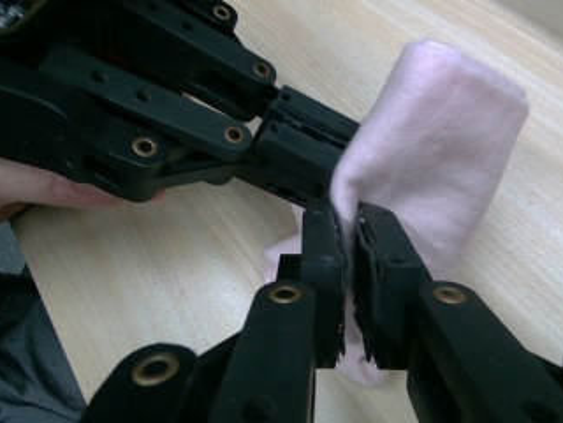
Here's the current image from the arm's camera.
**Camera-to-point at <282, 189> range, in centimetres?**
about 11.6 centimetres

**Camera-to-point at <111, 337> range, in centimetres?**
about 15.3 centimetres

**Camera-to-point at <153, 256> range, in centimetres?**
about 16.0 centimetres

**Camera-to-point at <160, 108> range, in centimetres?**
about 9.3 centimetres

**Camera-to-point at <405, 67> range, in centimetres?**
about 7.9 centimetres

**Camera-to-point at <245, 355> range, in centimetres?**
about 5.2 centimetres

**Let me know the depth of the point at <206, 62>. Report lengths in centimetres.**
about 10.7 centimetres

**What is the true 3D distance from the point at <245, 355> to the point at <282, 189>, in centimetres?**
about 7.0 centimetres

